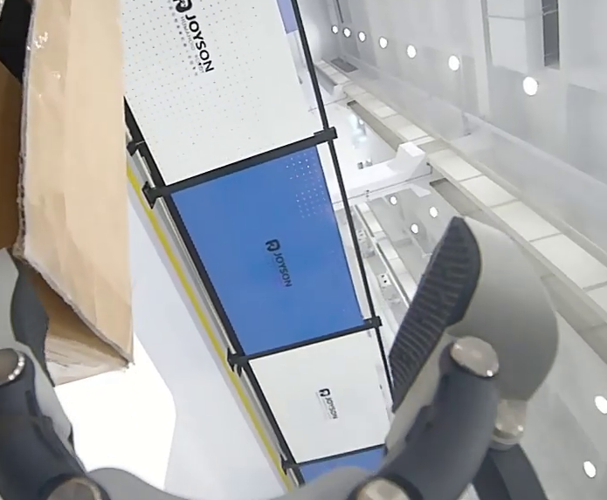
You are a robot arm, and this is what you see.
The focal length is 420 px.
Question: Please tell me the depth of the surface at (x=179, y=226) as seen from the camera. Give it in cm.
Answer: 259.1

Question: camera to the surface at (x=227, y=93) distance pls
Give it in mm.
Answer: 2205

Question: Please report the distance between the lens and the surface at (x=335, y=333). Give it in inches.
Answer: 125.5

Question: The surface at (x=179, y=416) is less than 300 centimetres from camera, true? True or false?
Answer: True.

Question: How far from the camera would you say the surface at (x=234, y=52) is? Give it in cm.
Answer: 209.1

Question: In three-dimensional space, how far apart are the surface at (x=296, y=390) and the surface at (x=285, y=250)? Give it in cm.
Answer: 128.7

